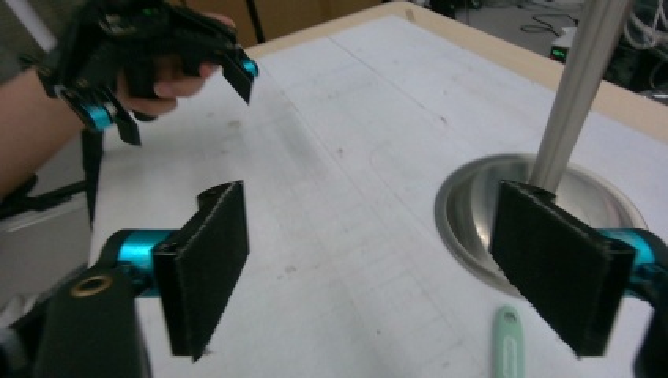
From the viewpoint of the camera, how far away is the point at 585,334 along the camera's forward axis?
0.226ft

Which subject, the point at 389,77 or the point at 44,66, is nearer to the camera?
the point at 44,66

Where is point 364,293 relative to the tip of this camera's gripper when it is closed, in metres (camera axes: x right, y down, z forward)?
(0.013, 0.069, 0.133)

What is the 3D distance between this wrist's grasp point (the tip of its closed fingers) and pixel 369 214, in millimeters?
186

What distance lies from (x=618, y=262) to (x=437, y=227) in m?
0.215

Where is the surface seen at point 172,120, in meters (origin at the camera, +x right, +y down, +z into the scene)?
(-0.223, -0.094, 0.470)

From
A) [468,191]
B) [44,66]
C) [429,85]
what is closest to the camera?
[44,66]

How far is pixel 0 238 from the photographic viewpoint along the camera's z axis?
1.409 metres

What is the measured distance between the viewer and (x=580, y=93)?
7.42 inches

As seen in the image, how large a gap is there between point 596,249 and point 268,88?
1.557 ft

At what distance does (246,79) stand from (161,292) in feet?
0.806

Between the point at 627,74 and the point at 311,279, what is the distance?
5.484 ft

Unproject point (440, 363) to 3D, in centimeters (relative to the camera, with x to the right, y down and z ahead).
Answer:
(6.4, 10.6, 20.5)

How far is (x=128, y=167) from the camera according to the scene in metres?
0.407

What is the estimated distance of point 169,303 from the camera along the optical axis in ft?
0.222

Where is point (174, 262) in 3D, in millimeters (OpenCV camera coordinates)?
(-31, 14, 66)

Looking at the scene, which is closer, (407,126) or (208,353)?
(208,353)

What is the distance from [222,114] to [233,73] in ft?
0.603

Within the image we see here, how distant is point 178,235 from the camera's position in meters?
0.073

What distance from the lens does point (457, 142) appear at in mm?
347

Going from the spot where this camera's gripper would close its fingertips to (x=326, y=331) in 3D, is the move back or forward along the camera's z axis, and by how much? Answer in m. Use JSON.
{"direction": "forward", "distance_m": 0.118}

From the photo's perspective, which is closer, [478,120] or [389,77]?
[478,120]

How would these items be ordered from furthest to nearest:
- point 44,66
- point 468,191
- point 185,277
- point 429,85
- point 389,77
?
point 389,77 > point 429,85 > point 468,191 > point 44,66 > point 185,277

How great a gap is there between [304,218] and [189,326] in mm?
238

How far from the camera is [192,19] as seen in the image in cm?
28.1

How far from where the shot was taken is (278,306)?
249mm

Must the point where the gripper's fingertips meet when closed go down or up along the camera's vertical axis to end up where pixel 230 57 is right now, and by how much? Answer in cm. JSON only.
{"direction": "up", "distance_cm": 11.6}
